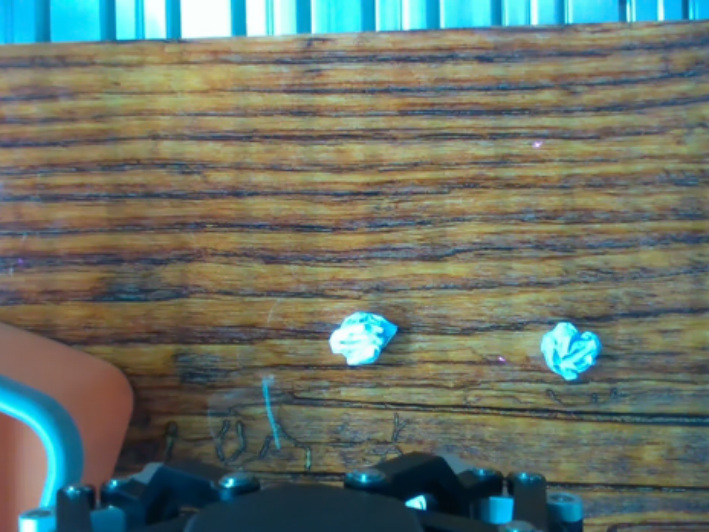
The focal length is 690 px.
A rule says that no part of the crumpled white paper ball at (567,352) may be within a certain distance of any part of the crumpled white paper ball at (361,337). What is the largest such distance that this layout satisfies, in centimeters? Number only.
8.9
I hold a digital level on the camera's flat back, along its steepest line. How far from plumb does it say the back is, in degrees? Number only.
85
